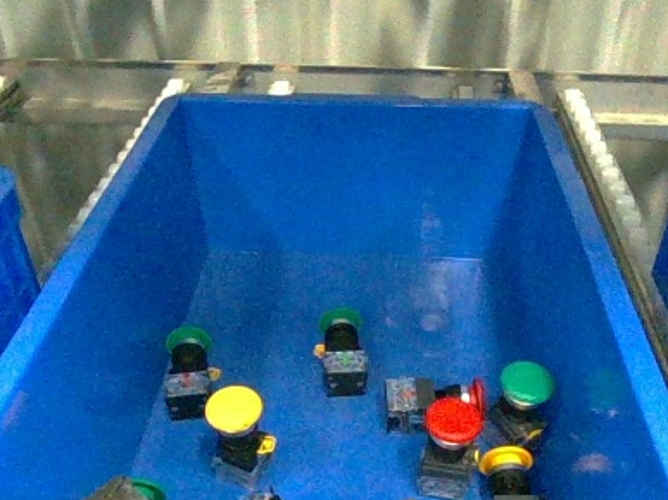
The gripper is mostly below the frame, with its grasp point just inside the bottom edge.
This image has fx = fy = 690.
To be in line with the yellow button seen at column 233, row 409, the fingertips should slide 9.4 cm to the left.
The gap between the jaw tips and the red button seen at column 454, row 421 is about 39.9 cm.
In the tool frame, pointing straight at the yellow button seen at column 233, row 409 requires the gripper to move down.
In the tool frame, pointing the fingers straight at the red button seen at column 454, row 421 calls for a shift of 6.6 cm to the right and 22.1 cm down.
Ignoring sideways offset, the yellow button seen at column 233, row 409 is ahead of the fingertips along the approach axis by 34.1 cm.
